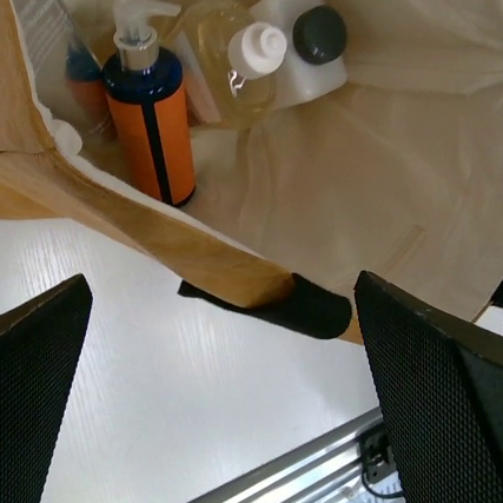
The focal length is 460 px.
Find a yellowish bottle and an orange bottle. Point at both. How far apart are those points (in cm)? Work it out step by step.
Yellowish bottle: at (229, 51), depth ≈ 28.7 cm
Orange bottle: at (143, 74), depth ≈ 30.4 cm
Gap in the image plane ≈ 5.7 cm
Depth gap = 30.4 − 28.7 = 1.7 cm
Distance = √(gap in the image plane² + depth gap²) = √(5.7² + 1.7²) = 5.9 cm
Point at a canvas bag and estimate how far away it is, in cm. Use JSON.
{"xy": [406, 177], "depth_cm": 30.5}
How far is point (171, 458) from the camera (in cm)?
47.2
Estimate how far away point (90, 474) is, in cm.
43.8
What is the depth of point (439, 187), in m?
0.284
